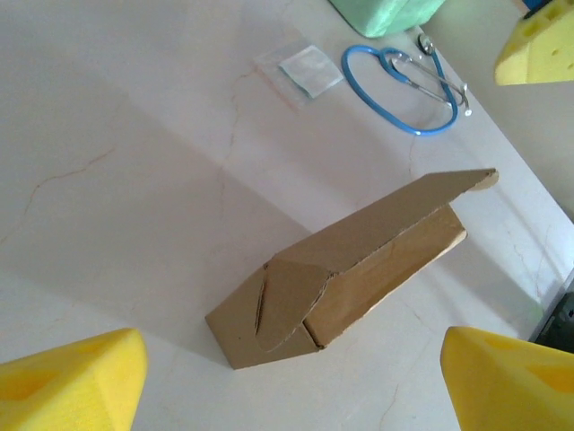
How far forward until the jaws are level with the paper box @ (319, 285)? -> ~5.3 cm
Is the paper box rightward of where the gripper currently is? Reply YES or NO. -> YES
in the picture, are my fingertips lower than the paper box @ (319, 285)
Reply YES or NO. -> YES
